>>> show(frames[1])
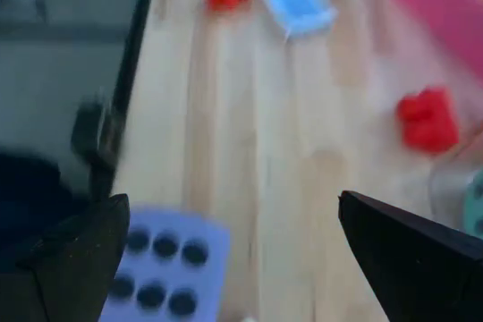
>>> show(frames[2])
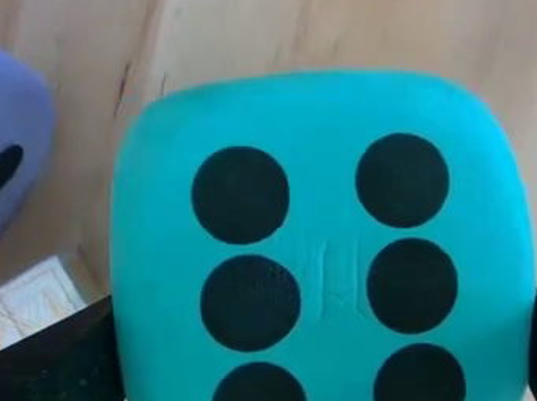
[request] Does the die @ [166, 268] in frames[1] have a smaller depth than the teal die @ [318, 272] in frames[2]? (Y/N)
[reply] N
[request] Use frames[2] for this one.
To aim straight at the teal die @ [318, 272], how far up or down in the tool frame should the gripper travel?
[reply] up by 1.5 centimetres
